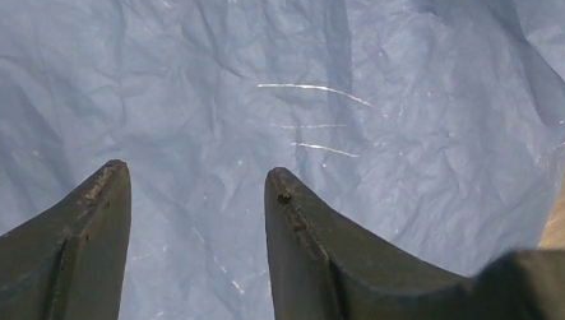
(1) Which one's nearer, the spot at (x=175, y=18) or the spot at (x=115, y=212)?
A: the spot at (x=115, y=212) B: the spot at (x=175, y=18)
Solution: A: the spot at (x=115, y=212)
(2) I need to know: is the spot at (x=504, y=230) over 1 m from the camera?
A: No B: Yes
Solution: A: No
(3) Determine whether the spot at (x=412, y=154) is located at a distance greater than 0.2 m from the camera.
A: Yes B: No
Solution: A: Yes
